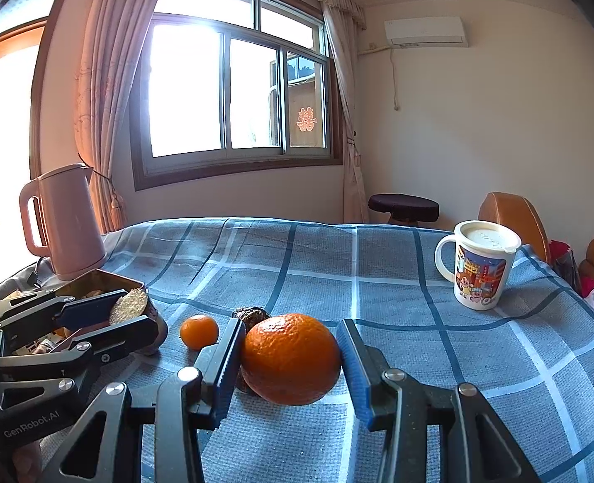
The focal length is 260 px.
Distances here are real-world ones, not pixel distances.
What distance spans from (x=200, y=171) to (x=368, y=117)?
182.8 cm

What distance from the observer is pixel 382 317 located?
0.274 m

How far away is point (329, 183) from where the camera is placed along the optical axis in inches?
89.13

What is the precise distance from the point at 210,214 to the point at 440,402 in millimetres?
1500

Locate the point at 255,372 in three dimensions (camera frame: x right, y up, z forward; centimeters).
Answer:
(-1.7, -5.3, 9.4)

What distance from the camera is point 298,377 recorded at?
0.091 m

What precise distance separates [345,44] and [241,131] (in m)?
1.401

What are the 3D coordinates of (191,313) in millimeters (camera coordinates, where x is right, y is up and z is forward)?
(-128, -87, 282)

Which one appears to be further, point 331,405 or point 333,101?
point 333,101

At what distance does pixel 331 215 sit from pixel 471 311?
2.131 metres

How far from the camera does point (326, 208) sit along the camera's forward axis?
2.303 metres

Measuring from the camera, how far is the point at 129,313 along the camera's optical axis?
124 millimetres

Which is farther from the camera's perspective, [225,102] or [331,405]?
[225,102]

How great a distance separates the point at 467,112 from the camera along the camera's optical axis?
5.462 ft

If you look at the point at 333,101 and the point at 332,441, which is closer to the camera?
the point at 332,441

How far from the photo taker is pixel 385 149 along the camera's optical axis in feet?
7.609

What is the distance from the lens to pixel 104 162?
834mm

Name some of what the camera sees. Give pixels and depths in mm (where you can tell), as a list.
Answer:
- dark wrinkled fruit (251, 314): 244 mm
- open metal tin (114, 281): 292 mm
- pink kettle (64, 222)
- blue checked cloth (368, 264): 374 mm
- tangerine (199, 332): 220 mm
- lidded cartoon mug (480, 268): 249 mm
